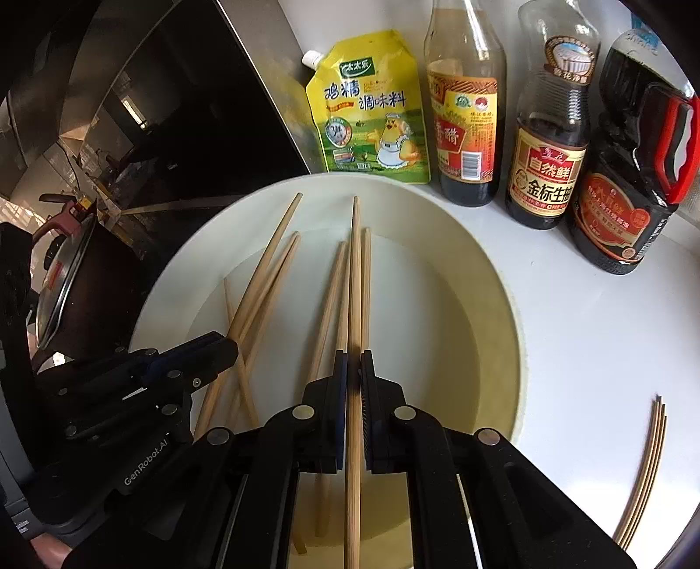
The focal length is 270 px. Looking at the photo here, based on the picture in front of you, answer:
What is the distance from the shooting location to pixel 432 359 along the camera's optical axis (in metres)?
0.167

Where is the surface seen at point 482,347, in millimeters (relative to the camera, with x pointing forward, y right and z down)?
(151, 81, 30)

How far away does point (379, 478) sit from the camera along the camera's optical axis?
0.141 metres

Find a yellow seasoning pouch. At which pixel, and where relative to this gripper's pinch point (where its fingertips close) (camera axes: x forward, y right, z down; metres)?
(372, 114), offset (0.104, 0.020, -0.228)

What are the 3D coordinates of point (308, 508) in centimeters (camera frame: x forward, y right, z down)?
(13.8, -2.9, 14.0)

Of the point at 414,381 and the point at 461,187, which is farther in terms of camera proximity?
the point at 461,187

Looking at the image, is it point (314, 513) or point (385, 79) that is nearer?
point (314, 513)

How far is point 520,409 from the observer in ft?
0.293

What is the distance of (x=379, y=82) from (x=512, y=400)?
284 mm

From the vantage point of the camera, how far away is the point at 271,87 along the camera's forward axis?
0.617 feet

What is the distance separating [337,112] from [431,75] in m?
0.125

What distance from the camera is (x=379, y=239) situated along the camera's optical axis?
220mm

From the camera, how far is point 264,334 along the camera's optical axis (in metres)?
0.212

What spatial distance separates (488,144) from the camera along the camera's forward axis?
17.2 cm

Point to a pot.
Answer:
[74, 280]

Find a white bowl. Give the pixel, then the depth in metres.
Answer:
(490, 280), 0.127 metres

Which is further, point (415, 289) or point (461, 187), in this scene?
point (461, 187)

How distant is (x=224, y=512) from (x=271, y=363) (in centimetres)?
15.6

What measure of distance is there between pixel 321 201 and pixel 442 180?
12.2cm

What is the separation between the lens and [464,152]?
0.186 m
